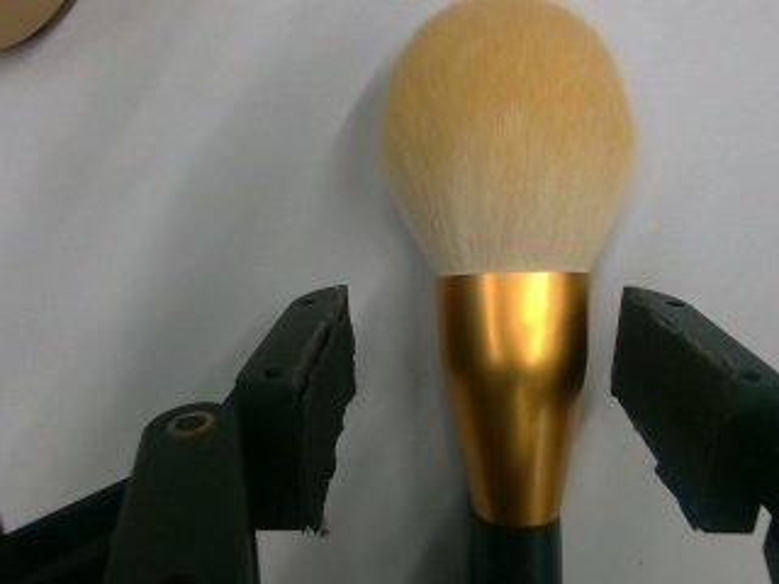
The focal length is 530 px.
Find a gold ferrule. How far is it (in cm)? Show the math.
Position in the image: (512, 315)
Endpoints: (512, 273), (512, 524)
Size in the image = 524 − 273 = 251 px
Real size ≈ 4.5 cm
Distance from the camera = focal length × real size / size in the image = 530 × 4.5 / 251 = 9.5 cm
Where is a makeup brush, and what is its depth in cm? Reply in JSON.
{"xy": [507, 122], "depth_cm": 8.4}
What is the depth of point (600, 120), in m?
0.09
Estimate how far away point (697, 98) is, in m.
0.12
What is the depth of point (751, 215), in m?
0.12
